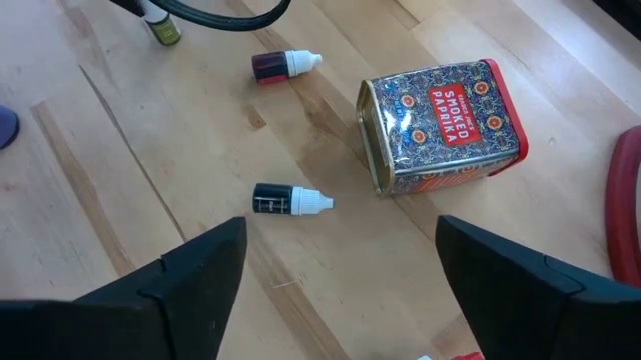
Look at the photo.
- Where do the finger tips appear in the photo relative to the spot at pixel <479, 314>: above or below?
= Above
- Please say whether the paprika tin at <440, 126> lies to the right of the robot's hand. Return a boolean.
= True
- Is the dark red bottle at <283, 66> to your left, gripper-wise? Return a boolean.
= True
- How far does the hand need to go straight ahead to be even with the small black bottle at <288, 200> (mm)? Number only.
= 84
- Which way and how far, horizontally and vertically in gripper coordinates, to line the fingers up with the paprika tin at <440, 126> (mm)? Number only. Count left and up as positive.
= -58, +20
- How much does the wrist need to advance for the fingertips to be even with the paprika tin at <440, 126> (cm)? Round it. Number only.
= 9
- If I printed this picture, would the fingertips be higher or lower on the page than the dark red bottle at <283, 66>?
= Lower
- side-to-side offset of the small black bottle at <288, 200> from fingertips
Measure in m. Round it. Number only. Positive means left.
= +0.03
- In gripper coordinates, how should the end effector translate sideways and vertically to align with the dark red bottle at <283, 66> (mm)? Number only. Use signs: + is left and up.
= +34, +51
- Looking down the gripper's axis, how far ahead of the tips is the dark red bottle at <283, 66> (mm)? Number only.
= 143
